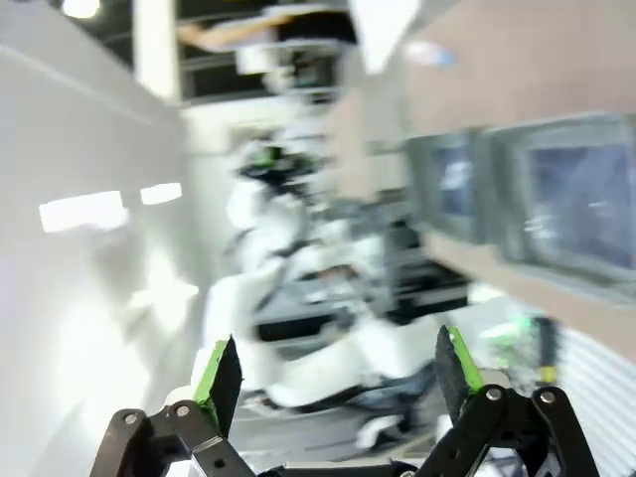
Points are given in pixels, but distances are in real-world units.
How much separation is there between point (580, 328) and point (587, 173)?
23.7cm

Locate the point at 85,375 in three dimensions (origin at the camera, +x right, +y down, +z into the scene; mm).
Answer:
(-1429, 801, 1837)

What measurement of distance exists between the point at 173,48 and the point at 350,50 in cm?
288.1

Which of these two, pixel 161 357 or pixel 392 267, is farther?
pixel 161 357

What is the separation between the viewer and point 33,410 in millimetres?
1250

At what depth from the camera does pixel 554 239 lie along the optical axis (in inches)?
19.40

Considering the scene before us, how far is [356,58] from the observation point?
3.852 m

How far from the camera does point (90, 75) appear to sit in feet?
7.893

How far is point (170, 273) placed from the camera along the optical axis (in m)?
3.926

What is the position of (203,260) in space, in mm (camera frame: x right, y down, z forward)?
(-1849, 254, 5725)

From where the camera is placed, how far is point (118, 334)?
2.414 metres

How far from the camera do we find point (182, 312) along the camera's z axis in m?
4.060

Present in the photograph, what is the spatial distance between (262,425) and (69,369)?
2541 millimetres

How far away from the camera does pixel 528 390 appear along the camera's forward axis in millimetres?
763

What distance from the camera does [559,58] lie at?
39.6cm

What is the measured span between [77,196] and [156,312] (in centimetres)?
153.2

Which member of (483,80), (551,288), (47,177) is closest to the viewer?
(551,288)

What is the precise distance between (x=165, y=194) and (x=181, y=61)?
2630 millimetres

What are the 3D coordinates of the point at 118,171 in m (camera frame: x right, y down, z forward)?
(-1.798, -0.667, 2.930)

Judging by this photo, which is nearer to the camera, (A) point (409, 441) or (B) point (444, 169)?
(B) point (444, 169)

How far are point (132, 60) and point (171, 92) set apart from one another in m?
0.886

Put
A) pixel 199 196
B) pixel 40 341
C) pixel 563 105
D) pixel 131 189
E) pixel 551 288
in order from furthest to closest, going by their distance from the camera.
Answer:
pixel 199 196, pixel 131 189, pixel 40 341, pixel 551 288, pixel 563 105

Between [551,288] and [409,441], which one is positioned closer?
[551,288]
